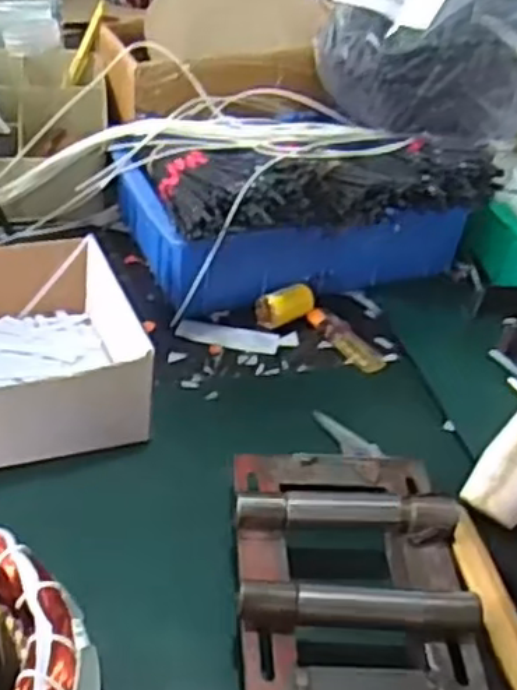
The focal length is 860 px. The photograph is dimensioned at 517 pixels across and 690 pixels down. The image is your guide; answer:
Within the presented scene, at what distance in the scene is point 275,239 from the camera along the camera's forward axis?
78.2cm

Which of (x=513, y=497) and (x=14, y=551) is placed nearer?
(x=14, y=551)

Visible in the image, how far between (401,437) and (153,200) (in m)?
0.297

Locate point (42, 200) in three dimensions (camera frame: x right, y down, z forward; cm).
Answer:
(-22.4, -14.8, 88.7)

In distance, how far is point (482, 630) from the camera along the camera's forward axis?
0.509m

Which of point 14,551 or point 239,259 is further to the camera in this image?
point 239,259

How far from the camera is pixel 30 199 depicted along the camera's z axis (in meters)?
0.879

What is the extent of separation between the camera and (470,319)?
0.805 m

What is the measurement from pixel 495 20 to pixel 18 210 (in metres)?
0.467

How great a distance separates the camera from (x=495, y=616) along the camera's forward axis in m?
0.519

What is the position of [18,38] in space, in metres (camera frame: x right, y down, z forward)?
(-0.234, -0.295, 0.845)

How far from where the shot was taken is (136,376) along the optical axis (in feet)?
1.943

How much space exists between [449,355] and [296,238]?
0.166 metres

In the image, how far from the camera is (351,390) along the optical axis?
726 millimetres

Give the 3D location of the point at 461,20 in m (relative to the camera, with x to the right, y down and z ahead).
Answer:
(0.169, -0.274, 0.802)

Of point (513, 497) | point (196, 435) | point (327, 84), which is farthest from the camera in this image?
point (327, 84)

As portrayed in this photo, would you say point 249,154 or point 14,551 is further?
point 249,154

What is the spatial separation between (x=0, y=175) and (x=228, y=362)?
0.999 feet

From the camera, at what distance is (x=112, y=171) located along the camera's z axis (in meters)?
0.820

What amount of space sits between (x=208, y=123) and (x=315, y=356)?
0.798 feet

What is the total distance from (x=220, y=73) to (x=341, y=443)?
1.456 ft

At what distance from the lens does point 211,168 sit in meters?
0.767

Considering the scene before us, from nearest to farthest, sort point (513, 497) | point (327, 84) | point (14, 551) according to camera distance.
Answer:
point (14, 551), point (513, 497), point (327, 84)
